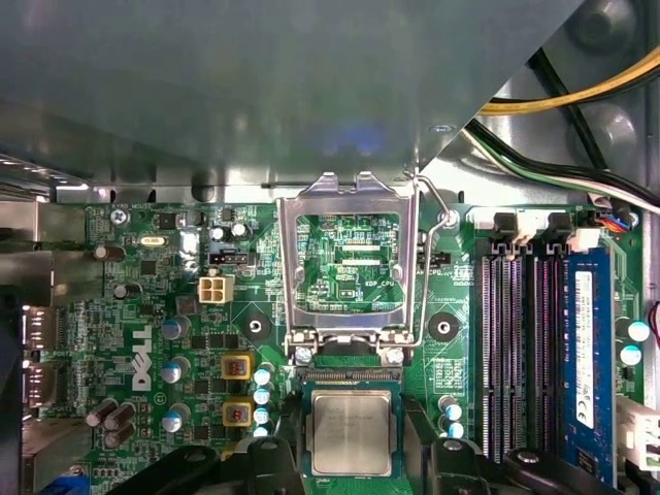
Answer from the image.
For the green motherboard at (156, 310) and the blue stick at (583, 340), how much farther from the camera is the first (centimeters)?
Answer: About 2.3 centimeters.
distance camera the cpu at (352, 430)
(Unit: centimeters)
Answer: About 15.2 centimeters.
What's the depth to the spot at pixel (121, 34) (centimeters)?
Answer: About 5.8 centimeters.
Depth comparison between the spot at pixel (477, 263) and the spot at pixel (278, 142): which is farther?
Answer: The spot at pixel (477, 263).
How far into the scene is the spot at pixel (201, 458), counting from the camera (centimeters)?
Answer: About 9.8 centimeters.
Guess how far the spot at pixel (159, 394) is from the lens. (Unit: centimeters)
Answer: About 16.4 centimeters.
